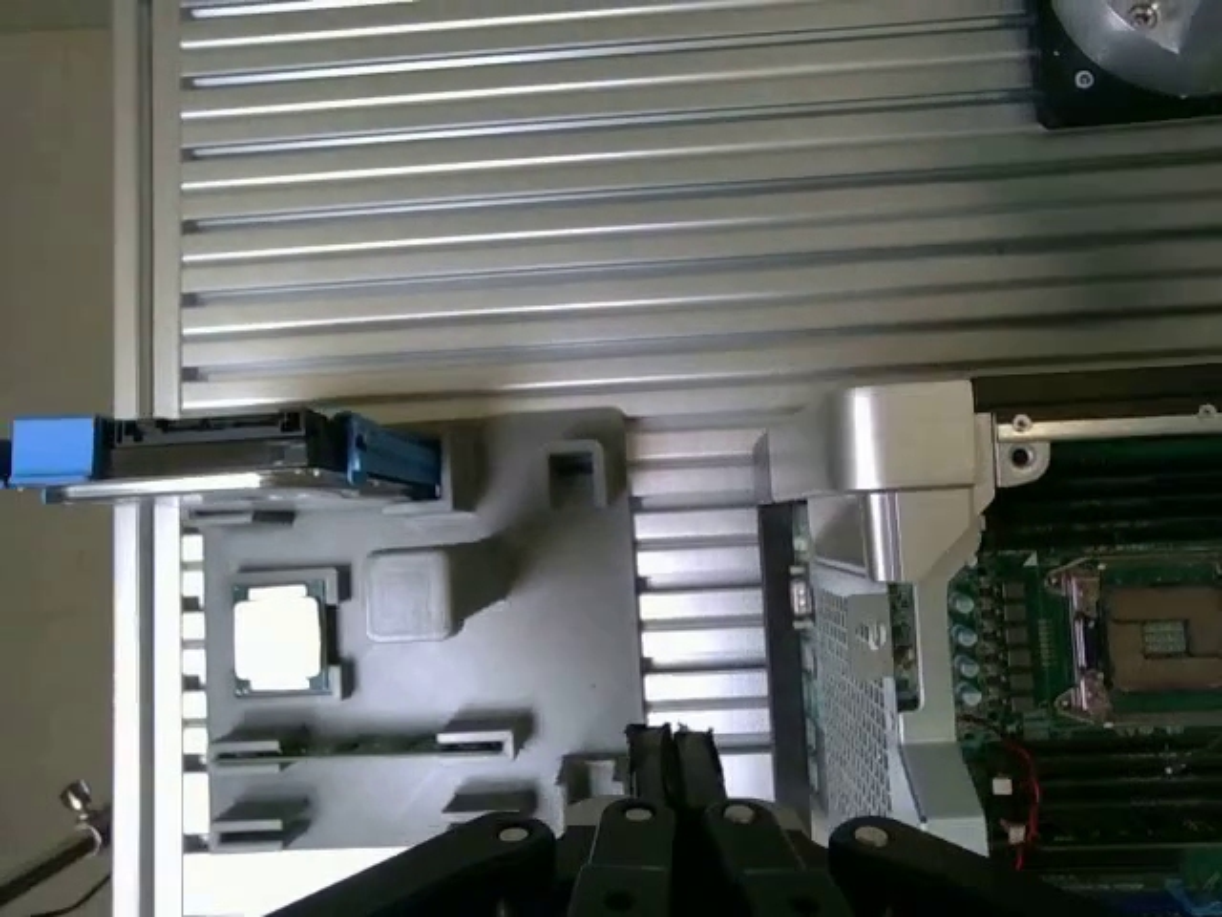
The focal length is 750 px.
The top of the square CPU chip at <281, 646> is 19 mm above the tabletop.
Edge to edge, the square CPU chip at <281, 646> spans 46 mm.
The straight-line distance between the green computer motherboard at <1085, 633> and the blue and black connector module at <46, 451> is 417 mm.
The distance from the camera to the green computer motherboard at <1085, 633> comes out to 343 mm.
